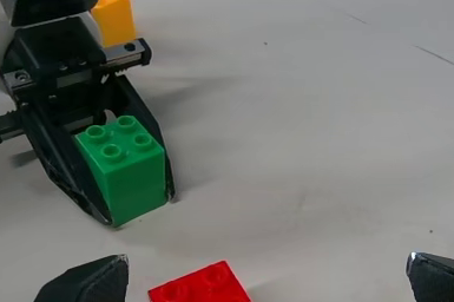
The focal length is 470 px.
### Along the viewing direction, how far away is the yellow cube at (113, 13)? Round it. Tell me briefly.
I'd estimate 32 centimeters.

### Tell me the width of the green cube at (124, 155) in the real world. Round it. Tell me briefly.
My estimate is 3 centimeters.

